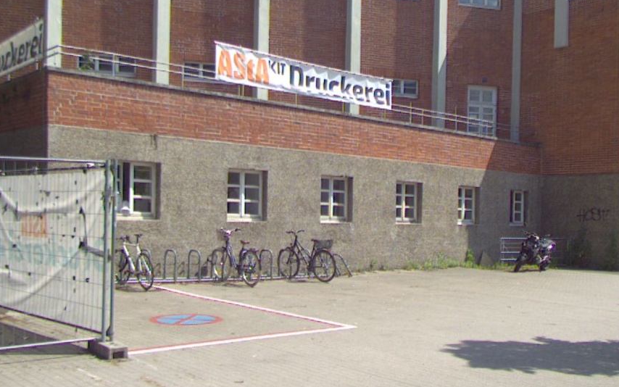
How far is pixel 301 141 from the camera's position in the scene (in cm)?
1801

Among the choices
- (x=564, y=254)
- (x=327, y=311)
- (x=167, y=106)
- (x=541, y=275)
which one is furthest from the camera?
(x=564, y=254)

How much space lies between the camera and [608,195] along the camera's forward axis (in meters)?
24.1

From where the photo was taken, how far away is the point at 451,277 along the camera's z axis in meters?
17.8

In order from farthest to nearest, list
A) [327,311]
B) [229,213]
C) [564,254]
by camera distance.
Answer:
[564,254]
[229,213]
[327,311]

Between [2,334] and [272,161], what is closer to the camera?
[2,334]

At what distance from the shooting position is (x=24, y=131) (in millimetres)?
14432

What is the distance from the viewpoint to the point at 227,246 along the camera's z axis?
15.6 m

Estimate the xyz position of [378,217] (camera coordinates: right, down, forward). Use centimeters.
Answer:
(190, 64, 1989)

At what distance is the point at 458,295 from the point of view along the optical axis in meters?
14.2

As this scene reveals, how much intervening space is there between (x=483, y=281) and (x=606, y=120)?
9.91 metres

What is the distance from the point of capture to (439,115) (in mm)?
25551

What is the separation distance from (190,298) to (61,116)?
4450 millimetres

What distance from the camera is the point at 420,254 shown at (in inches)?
831

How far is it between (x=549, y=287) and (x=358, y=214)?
529 cm

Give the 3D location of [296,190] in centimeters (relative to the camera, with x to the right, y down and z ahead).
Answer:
(-33, -7, 1788)

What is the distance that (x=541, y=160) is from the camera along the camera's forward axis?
2570cm

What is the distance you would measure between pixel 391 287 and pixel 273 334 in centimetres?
654

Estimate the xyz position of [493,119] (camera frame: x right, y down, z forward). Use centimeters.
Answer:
(670, -258, 2663)

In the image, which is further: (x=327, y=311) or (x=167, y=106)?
(x=167, y=106)

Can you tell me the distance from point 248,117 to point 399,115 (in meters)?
9.62

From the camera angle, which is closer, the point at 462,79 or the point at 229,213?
the point at 229,213

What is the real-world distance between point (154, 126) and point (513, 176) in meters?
13.8
